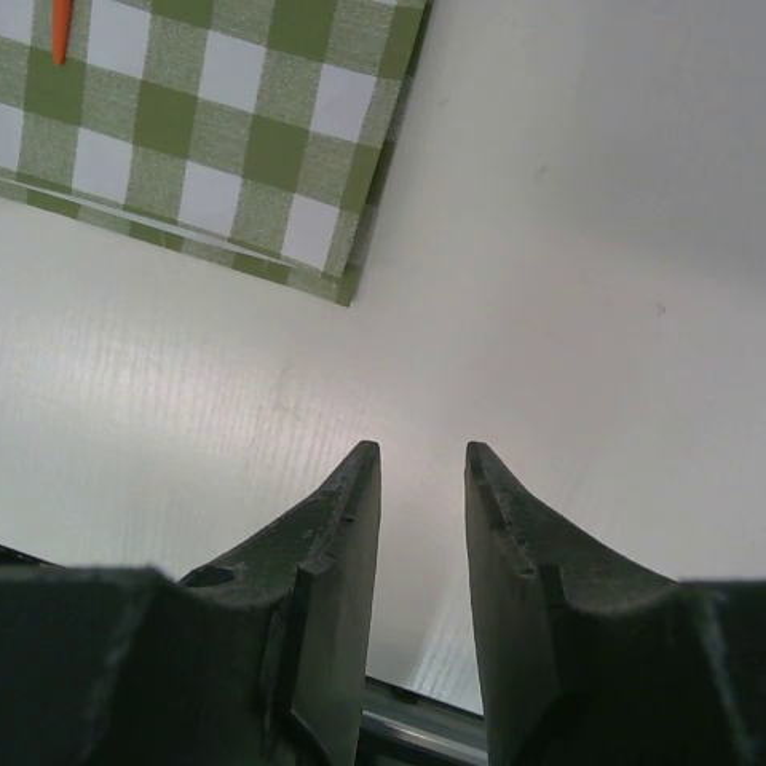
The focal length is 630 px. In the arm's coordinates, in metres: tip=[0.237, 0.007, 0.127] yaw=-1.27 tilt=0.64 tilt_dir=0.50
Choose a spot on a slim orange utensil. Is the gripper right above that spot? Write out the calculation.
Slim orange utensil: at (63, 27)
Going straight down, the gripper lands at: (461, 349)
Offset right in the image ≈ -0.161 m
Offset up in the image ≈ 0.128 m
Image right, in the arm's axes = (cos(yaw), sin(yaw)) = (cos(-1.27), sin(-1.27)) = (0.296, -0.955)
Image up, in the arm's axes = (-sin(yaw), cos(yaw)) = (0.955, 0.296)
Move = offset right × image right + offset up × image up = -0.161 × (0.296, -0.955) + 0.128 × (0.955, 0.296) = (0.075, 0.192) m
New position = tip + move = (0.237, 0.007) + (0.075, 0.192) = (0.312, 0.199) m
Distance to move = √(0.075² + 0.192²) = 0.206 m
Lined up (within 0.02 m)? 0.206 ≥ 0.02, so no
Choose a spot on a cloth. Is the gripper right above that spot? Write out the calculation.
Cloth: at (208, 128)
Going straight down, the gripper lands at: (461, 349)
Offset right in the image ≈ -0.104 m
Offset up in the image ≈ 0.090 m
Image right, in the arm's axes = (cos(yaw), sin(yaw)) = (cos(-1.27), sin(-1.27)) = (0.296, -0.955)
Image up, in the arm's axes = (-sin(yaw), cos(yaw)) = (0.955, 0.296)
Move = offset right × image right + offset up × image up = -0.104 × (0.296, -0.955) + 0.090 × (0.955, 0.296) = (0.055, 0.126) m
New position = tip + move = (0.237, 0.007) + (0.055, 0.126) = (0.292, 0.133) m
Distance to move = √(0.055² + 0.126²) = 0.137 m
Lined up (within 0.02 m)? 0.137 ≥ 0.02, so no
